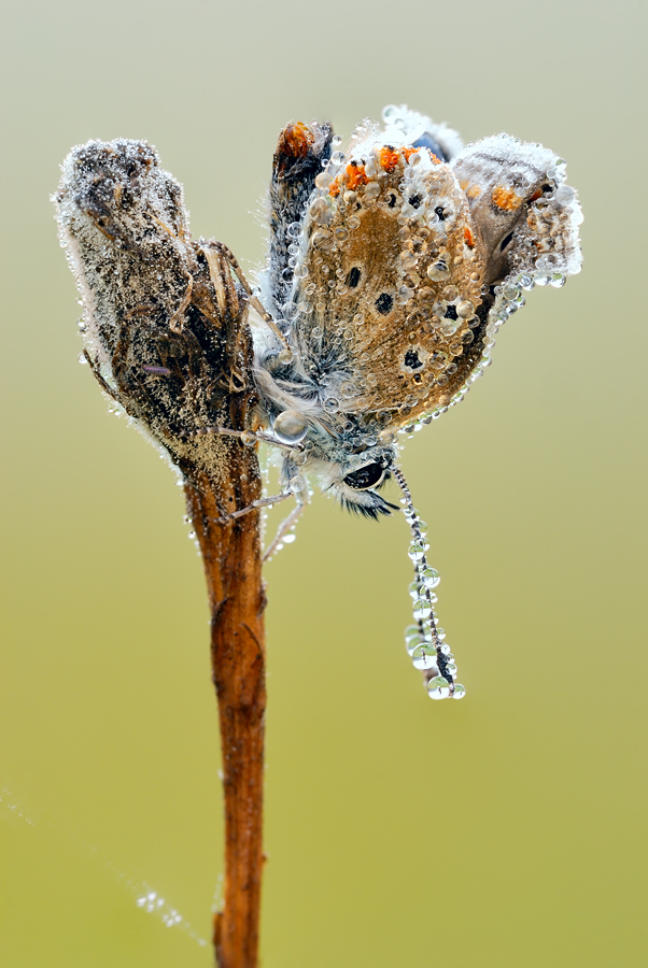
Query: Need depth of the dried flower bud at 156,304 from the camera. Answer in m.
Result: Around 0.04m.
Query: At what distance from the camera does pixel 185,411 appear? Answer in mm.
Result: Around 38mm.
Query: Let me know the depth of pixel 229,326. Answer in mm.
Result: Around 37mm.
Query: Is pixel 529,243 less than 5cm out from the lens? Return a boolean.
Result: True
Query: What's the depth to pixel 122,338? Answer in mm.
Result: Around 36mm.
